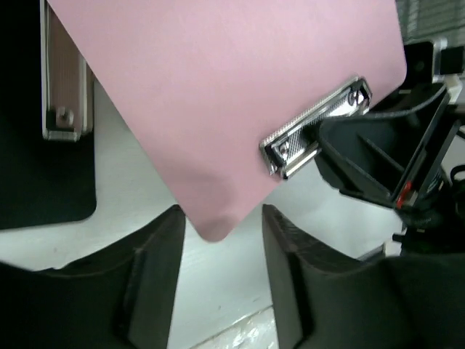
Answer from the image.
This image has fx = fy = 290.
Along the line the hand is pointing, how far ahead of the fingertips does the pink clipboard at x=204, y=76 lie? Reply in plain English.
Counting only the direction the gripper points, the pink clipboard is ahead of the jaw tips by 28 mm.
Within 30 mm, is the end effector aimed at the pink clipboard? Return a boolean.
False
